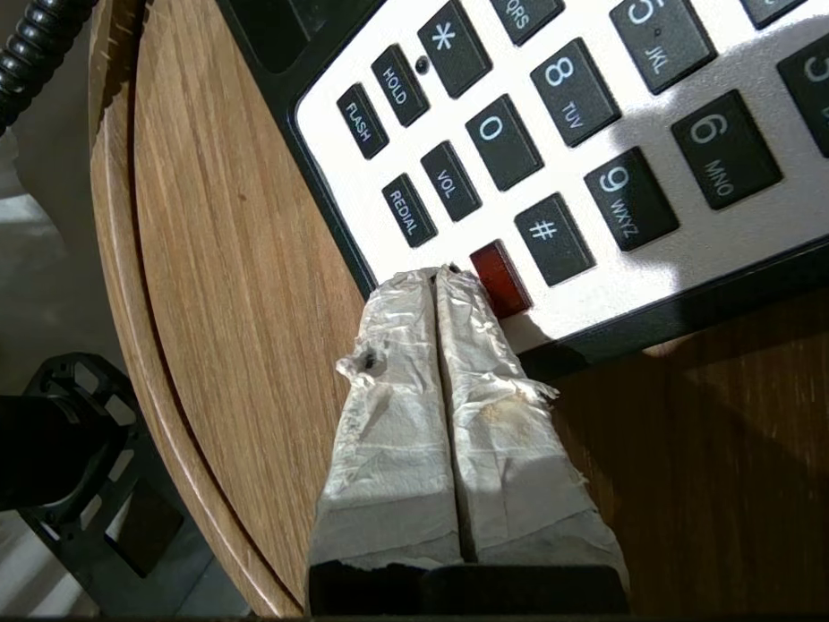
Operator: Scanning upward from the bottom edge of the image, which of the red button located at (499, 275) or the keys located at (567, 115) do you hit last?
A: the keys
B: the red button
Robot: A
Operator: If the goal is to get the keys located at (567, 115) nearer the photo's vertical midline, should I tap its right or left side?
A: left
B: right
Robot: B
